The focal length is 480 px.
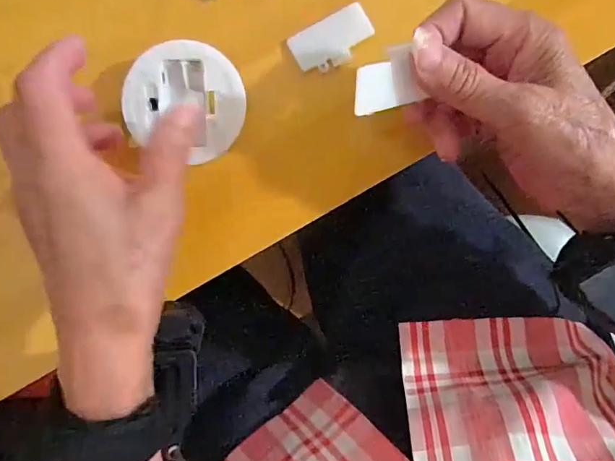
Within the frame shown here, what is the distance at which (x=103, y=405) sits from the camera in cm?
20.1

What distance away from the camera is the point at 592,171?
0.682 feet

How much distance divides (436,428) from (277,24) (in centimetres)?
24.8

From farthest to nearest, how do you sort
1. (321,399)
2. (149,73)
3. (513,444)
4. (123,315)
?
(321,399) → (149,73) → (513,444) → (123,315)

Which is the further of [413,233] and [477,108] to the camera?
[413,233]

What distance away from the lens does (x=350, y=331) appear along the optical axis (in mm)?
343

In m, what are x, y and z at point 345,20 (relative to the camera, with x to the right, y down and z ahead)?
(0.022, -0.123, 0.276)

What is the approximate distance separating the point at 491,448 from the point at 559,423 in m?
0.043

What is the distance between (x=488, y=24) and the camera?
8.50 inches

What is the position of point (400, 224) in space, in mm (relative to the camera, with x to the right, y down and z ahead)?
(65, -4, 333)

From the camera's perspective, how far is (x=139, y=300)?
0.201m

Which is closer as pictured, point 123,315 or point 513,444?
point 123,315

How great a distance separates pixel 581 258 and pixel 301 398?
0.200 m

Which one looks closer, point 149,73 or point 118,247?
point 118,247

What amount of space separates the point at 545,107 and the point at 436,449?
0.585ft

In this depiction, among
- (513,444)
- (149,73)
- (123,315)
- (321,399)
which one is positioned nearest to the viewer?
(123,315)

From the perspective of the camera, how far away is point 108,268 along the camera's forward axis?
0.196 meters

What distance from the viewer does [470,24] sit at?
217mm

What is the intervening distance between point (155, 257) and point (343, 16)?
0.176 metres

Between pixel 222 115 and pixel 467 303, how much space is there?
0.651 ft

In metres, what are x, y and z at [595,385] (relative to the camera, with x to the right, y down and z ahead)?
(0.171, 0.092, 0.279)

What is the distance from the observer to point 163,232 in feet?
0.690

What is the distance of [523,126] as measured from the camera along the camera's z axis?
0.673 feet
